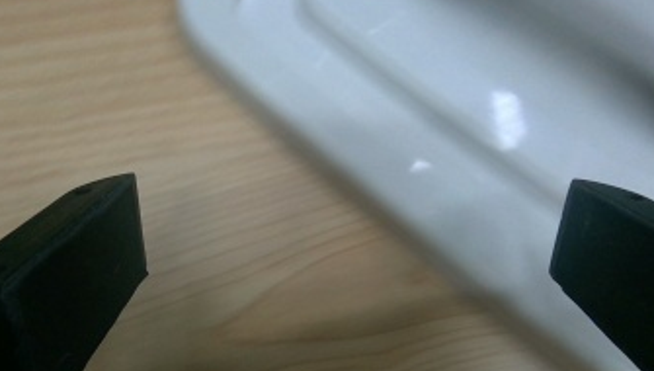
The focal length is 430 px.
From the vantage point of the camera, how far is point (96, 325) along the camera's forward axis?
0.226ft

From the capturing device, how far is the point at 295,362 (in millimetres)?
114

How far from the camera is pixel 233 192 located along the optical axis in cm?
13.1

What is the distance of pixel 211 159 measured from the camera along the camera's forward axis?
13.5 cm

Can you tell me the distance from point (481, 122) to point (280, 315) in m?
0.093

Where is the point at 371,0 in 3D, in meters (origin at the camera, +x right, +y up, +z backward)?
(0.017, 0.072, -0.164)

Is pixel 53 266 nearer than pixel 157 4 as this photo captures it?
Yes

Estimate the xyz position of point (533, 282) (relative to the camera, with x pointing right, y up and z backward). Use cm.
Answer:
(6.0, -2.8, -12.6)

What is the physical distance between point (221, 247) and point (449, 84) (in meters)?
0.097

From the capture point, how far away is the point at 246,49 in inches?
5.70

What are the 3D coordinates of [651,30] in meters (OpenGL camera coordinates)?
(0.123, 0.059, -0.165)

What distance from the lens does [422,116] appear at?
0.150 metres

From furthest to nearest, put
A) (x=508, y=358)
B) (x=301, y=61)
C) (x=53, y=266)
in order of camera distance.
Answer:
(x=301, y=61), (x=508, y=358), (x=53, y=266)

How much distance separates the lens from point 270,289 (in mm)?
121

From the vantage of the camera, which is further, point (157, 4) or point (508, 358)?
point (157, 4)

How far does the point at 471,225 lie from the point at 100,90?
130 mm

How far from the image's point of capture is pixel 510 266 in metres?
0.128

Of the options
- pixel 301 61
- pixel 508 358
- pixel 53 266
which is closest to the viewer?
pixel 53 266

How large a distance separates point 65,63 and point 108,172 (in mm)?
47

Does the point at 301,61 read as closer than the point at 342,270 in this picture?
No

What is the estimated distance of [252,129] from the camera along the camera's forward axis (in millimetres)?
140

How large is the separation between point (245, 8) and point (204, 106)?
43mm

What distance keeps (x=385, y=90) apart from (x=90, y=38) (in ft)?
0.356
